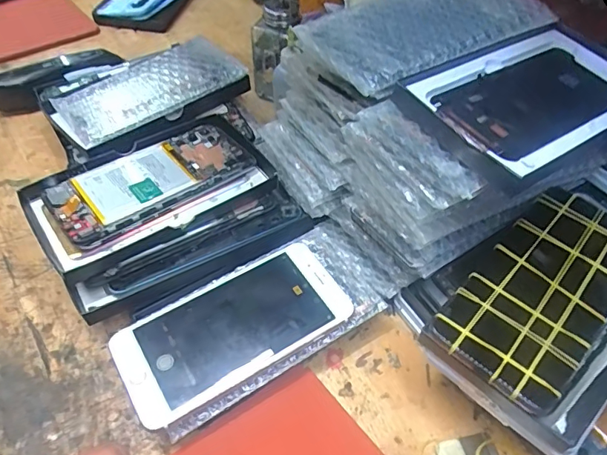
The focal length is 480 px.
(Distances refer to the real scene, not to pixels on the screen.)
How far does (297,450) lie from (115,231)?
0.202 m

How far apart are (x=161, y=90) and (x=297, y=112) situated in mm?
146

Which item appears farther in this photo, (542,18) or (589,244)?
(542,18)

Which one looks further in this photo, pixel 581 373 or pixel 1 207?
pixel 1 207

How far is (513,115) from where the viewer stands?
0.984 ft

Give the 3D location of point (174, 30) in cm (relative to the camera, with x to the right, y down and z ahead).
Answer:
(-16.5, -25.2, 63.7)

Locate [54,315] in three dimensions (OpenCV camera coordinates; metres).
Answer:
(-0.188, 0.067, 0.365)

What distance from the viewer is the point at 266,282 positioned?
34.6 cm

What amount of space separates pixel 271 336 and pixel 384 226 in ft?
0.373

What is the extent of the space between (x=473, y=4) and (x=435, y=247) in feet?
0.562

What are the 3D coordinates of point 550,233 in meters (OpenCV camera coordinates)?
(0.166, 0.004, 0.321)

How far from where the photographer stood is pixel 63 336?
0.355m

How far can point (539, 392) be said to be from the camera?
0.832 ft

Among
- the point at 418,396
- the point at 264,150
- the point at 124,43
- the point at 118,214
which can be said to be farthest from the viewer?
the point at 124,43

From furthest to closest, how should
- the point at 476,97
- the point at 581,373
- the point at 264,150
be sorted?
the point at 264,150
the point at 476,97
the point at 581,373

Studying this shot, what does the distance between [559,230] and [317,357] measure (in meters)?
0.190

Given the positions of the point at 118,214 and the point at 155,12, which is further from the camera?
the point at 155,12

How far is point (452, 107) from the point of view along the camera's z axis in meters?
0.294

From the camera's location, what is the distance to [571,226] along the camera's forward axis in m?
0.324

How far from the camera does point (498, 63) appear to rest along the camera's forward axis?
327 millimetres

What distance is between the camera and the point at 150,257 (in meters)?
0.367

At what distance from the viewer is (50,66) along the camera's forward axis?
51.8cm

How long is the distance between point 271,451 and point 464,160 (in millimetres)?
211
